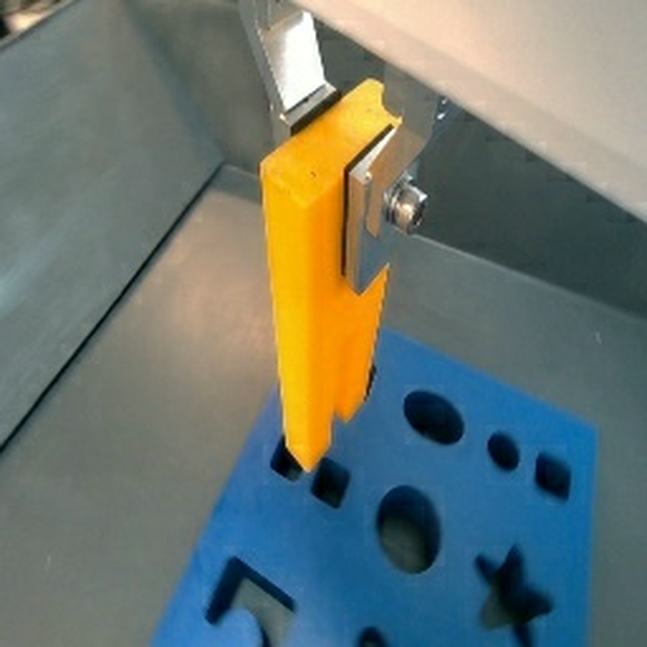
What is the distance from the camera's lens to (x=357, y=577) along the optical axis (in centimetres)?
24.5

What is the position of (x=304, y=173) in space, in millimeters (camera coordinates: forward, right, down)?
(117, -3, -33)

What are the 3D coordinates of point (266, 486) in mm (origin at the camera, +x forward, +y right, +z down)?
(274, -35, 85)

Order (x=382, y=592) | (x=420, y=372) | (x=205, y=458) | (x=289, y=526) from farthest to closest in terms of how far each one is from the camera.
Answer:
1. (x=205, y=458)
2. (x=420, y=372)
3. (x=289, y=526)
4. (x=382, y=592)

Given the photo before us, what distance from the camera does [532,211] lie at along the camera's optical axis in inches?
15.39

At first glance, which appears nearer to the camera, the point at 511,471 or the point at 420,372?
the point at 511,471

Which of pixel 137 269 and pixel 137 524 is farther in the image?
pixel 137 269

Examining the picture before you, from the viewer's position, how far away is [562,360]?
36.8 centimetres

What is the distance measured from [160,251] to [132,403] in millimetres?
151

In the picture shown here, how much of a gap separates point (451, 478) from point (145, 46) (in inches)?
19.74

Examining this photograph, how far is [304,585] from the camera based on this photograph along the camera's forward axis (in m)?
0.24

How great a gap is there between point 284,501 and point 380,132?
0.20 meters

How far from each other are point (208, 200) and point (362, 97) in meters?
0.40

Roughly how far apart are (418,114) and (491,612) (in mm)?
263

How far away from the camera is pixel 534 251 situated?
40.6cm

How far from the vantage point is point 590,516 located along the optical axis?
0.26m

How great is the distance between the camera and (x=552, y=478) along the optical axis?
0.927ft

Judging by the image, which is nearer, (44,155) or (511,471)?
(511,471)

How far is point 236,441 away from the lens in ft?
1.13

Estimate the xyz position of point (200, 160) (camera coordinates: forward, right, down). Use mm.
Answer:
(510, -150, -159)

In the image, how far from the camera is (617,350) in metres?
0.37

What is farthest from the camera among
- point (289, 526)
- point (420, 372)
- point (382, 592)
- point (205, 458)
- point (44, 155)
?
point (44, 155)

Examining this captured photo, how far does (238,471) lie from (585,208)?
1.179 feet
